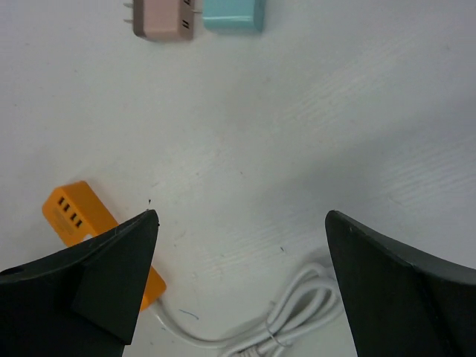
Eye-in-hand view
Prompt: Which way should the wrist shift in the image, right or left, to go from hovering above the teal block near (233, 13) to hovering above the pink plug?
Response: Left

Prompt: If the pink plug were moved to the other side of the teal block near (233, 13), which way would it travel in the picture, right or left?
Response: Right

